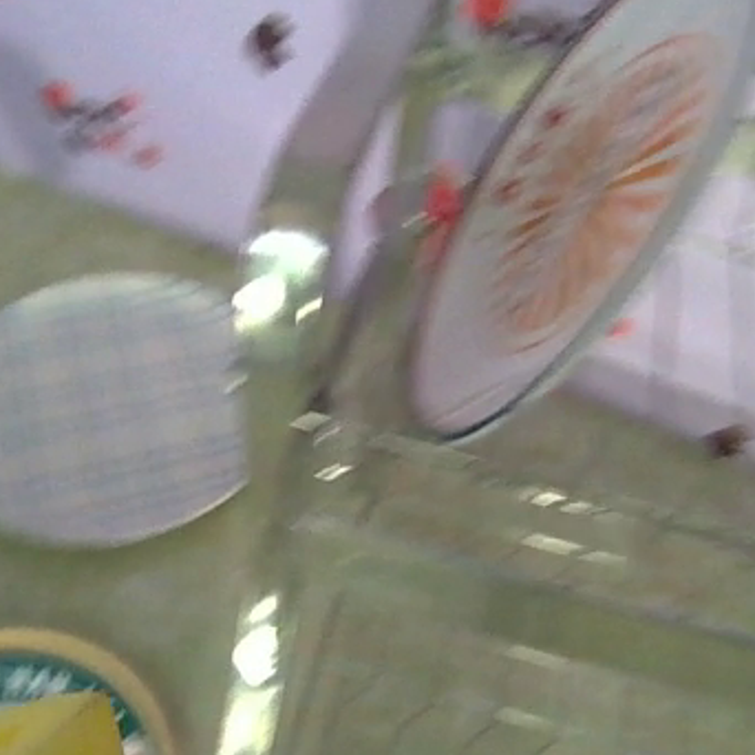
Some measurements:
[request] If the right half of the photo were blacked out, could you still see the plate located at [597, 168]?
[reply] no
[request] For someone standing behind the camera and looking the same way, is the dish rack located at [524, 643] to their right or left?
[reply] right
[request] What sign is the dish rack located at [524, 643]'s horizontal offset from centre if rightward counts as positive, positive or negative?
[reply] positive
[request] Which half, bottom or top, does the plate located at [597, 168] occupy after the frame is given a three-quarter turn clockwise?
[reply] top
